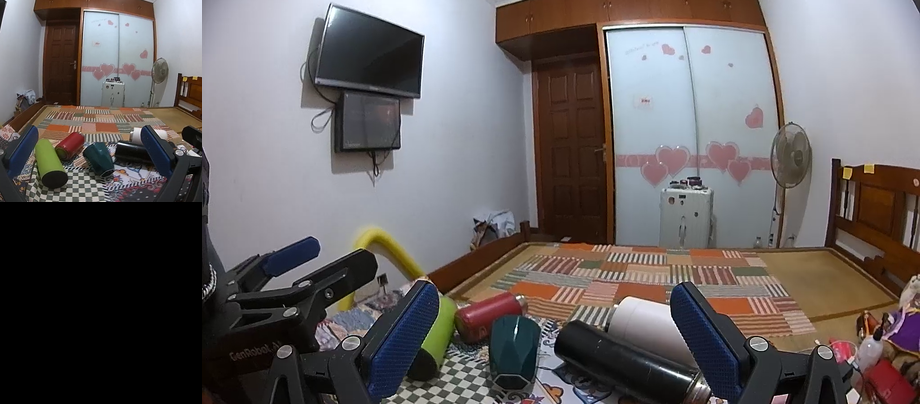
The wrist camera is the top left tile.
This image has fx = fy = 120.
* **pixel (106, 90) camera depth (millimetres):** 1983
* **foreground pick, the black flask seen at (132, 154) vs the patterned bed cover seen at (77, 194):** patterned bed cover
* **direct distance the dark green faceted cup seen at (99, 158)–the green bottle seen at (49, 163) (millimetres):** 126
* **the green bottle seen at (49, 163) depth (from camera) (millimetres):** 247
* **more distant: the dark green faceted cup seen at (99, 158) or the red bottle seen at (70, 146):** red bottle
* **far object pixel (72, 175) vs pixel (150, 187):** pixel (72, 175)
